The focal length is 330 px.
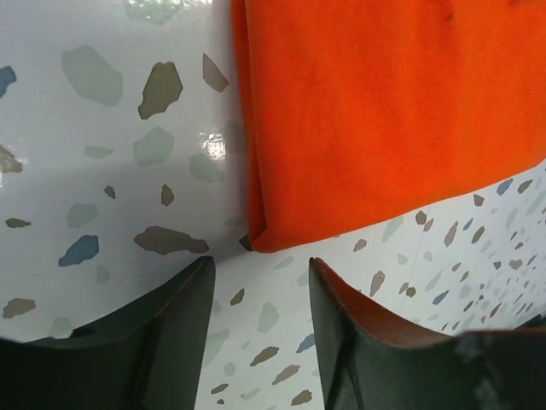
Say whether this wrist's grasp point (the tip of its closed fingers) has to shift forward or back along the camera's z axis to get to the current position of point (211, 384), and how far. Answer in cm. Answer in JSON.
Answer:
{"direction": "forward", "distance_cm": 3.8}

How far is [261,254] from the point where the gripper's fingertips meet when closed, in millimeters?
16

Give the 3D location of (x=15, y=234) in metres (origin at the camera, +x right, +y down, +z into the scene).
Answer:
(-0.087, 0.009, 0.109)

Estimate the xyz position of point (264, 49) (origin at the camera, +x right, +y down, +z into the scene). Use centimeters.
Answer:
(-0.5, -5.1, 10.7)

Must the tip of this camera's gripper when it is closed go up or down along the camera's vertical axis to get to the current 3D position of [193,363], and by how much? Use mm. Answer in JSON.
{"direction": "down", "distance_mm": 26}

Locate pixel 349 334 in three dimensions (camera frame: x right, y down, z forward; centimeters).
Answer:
(1.5, 2.7, 7.0)

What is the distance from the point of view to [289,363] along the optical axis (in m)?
0.214

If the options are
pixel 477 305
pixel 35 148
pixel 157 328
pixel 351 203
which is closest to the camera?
pixel 157 328

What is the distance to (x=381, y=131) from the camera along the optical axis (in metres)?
0.145

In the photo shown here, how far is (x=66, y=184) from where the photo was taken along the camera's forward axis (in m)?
0.110

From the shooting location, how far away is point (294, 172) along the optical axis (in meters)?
0.128

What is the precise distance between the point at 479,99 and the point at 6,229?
0.213m

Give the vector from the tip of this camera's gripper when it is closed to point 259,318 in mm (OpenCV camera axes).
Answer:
(-2, 36, 34)

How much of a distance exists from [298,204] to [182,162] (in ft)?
0.157

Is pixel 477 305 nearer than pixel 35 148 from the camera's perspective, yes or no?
No

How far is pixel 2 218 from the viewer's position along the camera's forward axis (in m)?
0.106

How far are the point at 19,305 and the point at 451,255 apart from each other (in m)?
0.269

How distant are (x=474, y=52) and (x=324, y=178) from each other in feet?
0.325

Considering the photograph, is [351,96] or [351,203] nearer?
[351,96]

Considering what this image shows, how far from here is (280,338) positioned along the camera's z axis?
199 mm

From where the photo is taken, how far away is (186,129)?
0.122 m

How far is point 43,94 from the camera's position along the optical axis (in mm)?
98

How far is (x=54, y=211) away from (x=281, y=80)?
0.293 feet

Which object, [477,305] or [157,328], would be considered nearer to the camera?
[157,328]

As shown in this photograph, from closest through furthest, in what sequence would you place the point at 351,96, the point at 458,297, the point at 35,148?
the point at 35,148 < the point at 351,96 < the point at 458,297

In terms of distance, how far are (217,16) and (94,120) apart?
53 millimetres

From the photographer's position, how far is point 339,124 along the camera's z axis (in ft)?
0.434
